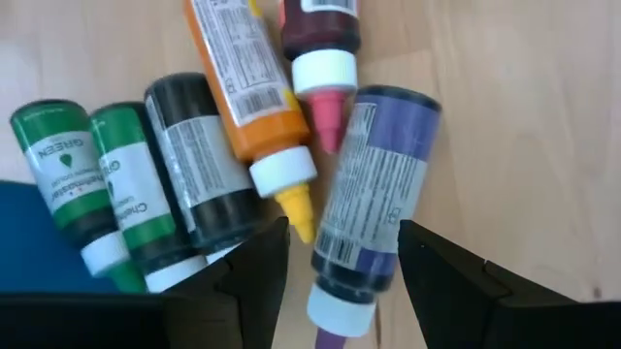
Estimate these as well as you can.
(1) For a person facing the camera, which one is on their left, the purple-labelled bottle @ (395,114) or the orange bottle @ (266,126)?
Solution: the purple-labelled bottle
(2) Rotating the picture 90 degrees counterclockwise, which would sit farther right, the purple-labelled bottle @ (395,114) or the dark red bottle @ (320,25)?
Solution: the purple-labelled bottle
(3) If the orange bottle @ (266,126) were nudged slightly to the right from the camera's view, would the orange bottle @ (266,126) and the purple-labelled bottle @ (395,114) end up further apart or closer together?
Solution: closer together
